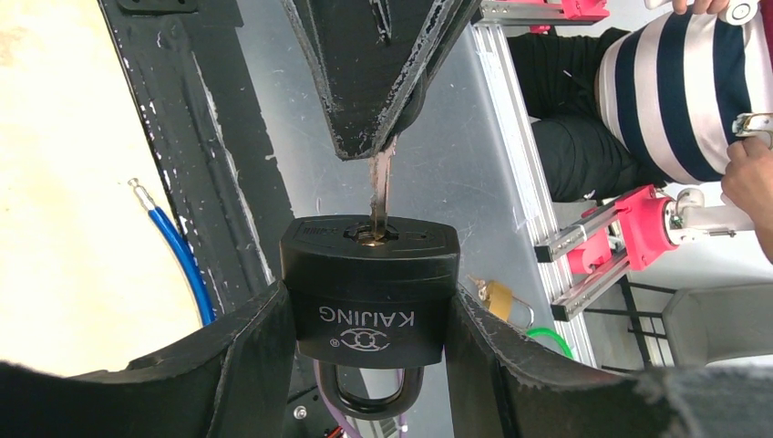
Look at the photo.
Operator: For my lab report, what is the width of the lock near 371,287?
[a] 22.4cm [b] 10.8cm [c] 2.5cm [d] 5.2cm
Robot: [d] 5.2cm
